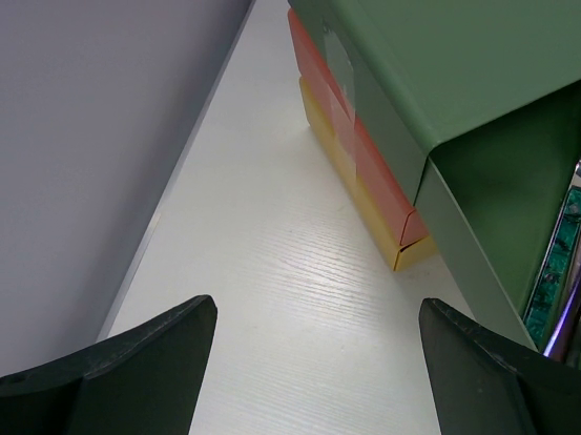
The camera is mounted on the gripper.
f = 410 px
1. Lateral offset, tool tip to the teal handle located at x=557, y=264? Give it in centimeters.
right: 13.7 cm
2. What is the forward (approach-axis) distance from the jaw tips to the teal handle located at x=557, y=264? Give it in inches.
approx. 2.7 in
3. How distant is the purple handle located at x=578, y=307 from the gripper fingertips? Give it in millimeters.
approx. 166 mm
